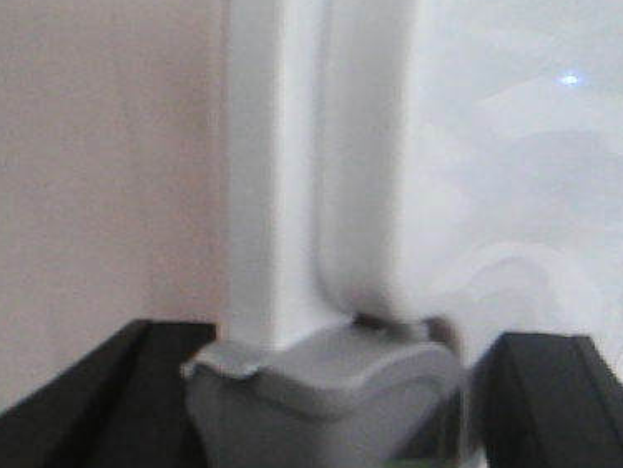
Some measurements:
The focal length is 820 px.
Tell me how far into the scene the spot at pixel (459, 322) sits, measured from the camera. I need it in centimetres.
10.9 cm

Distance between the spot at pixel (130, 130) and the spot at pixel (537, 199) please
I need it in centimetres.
5.9 cm

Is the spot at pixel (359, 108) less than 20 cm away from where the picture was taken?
Yes

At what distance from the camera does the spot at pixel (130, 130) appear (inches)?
4.2 in

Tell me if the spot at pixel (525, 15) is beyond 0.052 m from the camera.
Yes

